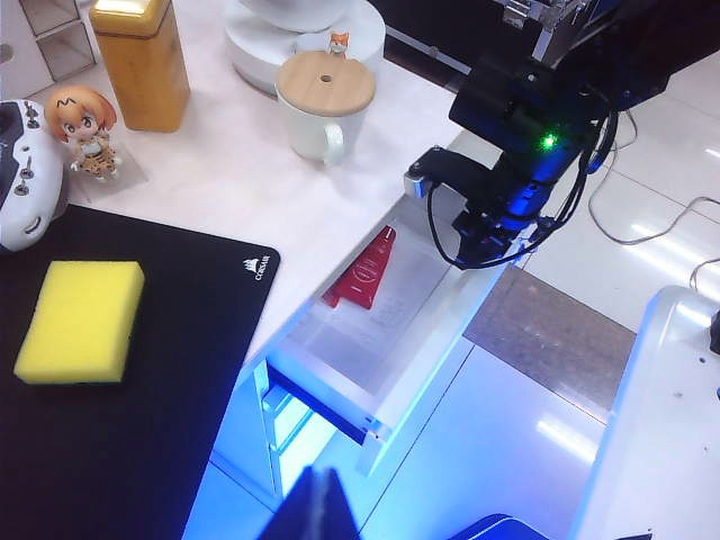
The real-world width of the yellow cleaning sponge is close to 7.3 cm.
Physically, the yellow cleaning sponge is about 10.2 cm in length.
The depth of the yellow cleaning sponge is 39.6 cm.
